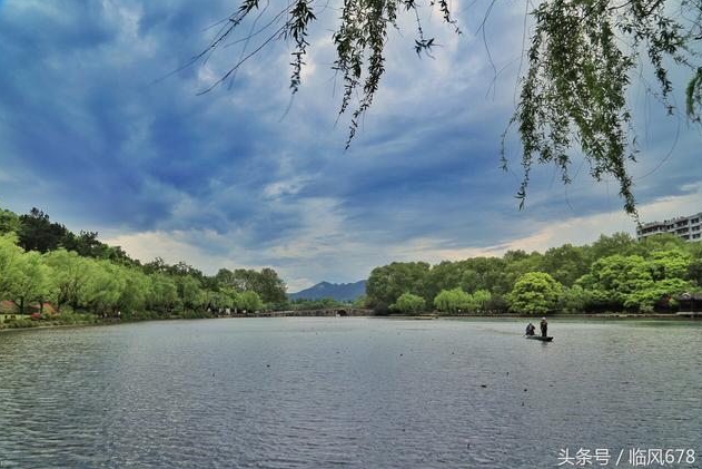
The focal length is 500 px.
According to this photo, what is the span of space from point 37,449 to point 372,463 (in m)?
8.27

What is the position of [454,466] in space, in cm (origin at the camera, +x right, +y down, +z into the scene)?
(239, 533, 1154)

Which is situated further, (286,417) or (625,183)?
(286,417)

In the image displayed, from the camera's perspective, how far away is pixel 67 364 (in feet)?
90.8

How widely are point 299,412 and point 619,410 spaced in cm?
1069

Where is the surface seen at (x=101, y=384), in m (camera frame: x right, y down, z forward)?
(-10.93, 6.59, 22.00)

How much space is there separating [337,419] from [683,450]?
369 inches

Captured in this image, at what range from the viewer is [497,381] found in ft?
75.9

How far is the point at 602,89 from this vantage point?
4.42 m

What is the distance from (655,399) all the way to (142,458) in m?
17.5

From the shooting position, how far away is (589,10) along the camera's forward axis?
4228 mm

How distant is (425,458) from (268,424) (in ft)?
17.5

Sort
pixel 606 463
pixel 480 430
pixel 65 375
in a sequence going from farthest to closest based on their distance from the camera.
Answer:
1. pixel 65 375
2. pixel 480 430
3. pixel 606 463

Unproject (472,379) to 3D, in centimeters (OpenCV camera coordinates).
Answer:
(577, 688, 2382)

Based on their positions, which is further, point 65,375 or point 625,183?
point 65,375

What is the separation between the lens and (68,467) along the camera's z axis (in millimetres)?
11262

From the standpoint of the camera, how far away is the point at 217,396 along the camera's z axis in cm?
1993

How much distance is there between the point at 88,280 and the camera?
7472 cm

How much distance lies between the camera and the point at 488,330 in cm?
6876

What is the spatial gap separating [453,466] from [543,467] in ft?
6.70

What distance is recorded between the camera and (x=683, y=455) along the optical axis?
12157mm

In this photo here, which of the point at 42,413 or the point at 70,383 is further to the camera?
the point at 70,383

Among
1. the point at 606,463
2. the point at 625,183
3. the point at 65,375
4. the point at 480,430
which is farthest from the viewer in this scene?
the point at 65,375
